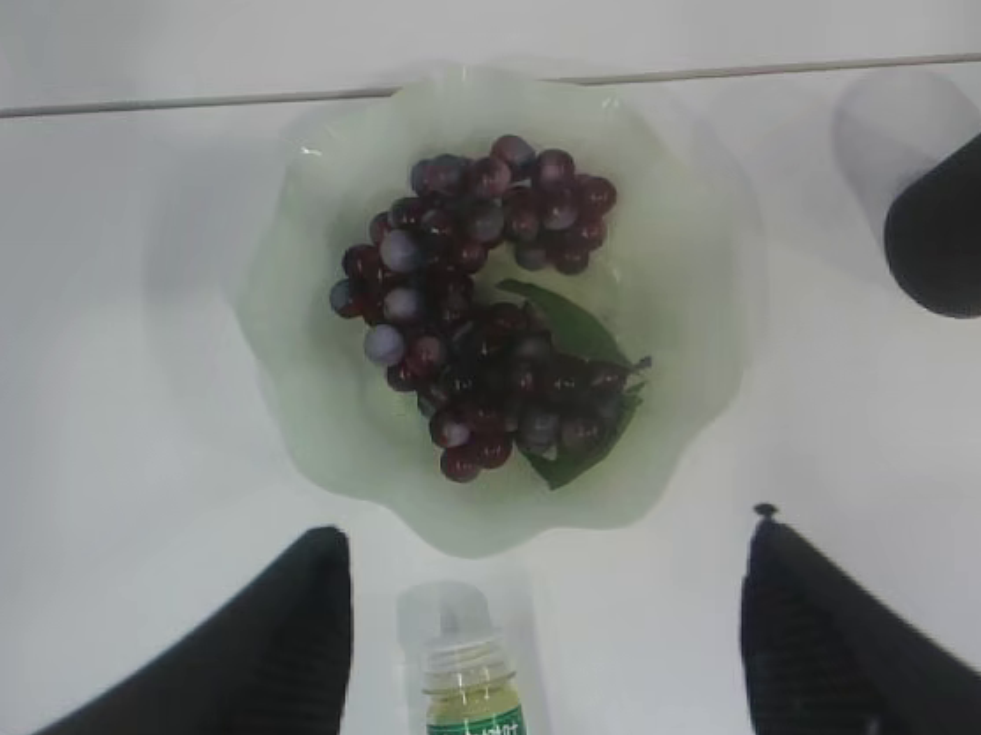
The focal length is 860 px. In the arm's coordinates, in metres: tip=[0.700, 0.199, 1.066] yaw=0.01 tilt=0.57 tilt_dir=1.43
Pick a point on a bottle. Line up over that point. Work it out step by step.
Bottle: pixel (474, 718)
Where the gripper would land: (482, 547)
Error right in the picture ≈ -0.002 m
Error up in the picture ≈ -0.067 m
Picture right, in the arm's axes = (cos(yaw), sin(yaw)) = (cos(0.01), sin(0.01)) = (1.000, 0.010)
Picture up, in the arm's axes = (-sin(yaw), cos(yaw)) = (-0.010, 1.000)
Move = error right · picture right + error up · picture up = -0.002 · (1.000, 0.010) + (-0.067) · (-0.010, 1.000) = (-0.001, -0.067) m
Goal = tip + move = (0.700, 0.199) + (-0.001, -0.067) = (0.699, 0.132) m
Distance to move = √((-0.001)² + (-0.067)²) = 0.067 m
Lined up before moving (within 0.02 m)? 0.067 ≥ 0.02, so no
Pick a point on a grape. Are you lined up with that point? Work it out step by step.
Grape: pixel (400, 251)
Where the gripper would land: (482, 547)
Error right in the picture ≈ -0.038 m
Error up in the picture ≈ 0.123 m
Picture right, in the arm's axes = (cos(yaw), sin(yaw)) = (cos(0.01), sin(0.01)) = (1.000, 0.010)
Picture up, in the arm's axes = (-sin(yaw), cos(yaw)) = (-0.010, 1.000)
Move = error right · picture right + error up · picture up = -0.038 · (1.000, 0.010) + 0.123 · (-0.010, 1.000) = (-0.039, 0.123) m
Goal = tip + move = (0.700, 0.199) + (-0.039, 0.123) = (0.661, 0.322) m
Distance to move = √((-0.039)² + 0.123²) = 0.129 m
Lined up (within 0.02 m)? 0.129 ≥ 0.02, so no
